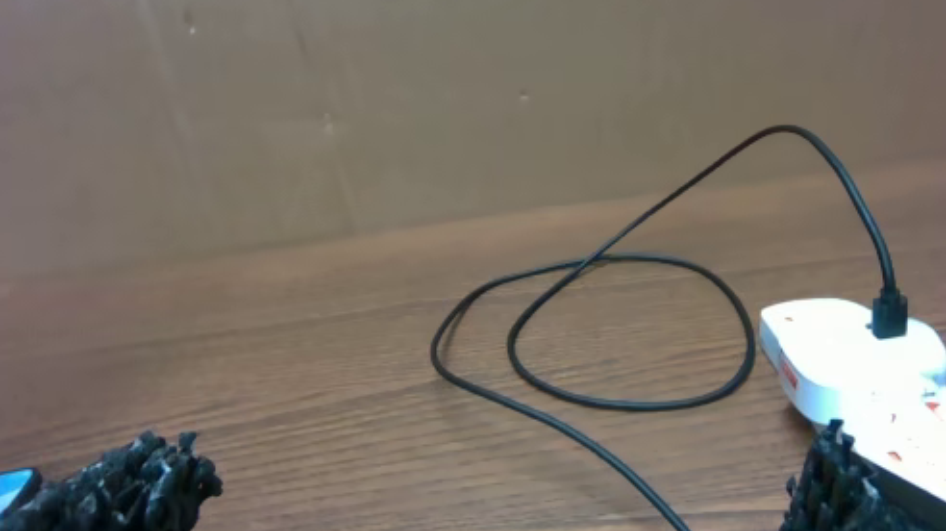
Relative to the gripper, the socket located at (x=870, y=370) is on the right.
Counting only the direction the gripper points, the socket located at (x=870, y=370) is ahead of the jaw tips by 16 cm.
